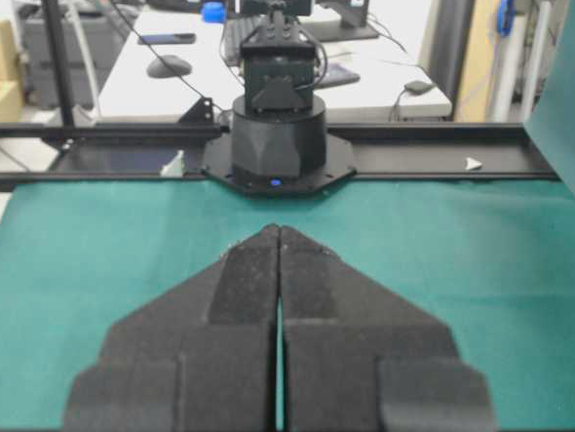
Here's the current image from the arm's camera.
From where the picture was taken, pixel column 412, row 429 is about 7.9 centimeters away.
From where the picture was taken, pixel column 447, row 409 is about 7.9 centimeters away.
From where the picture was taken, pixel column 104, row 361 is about 8.2 centimeters away.
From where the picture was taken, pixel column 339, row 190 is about 80.3 centimeters away.
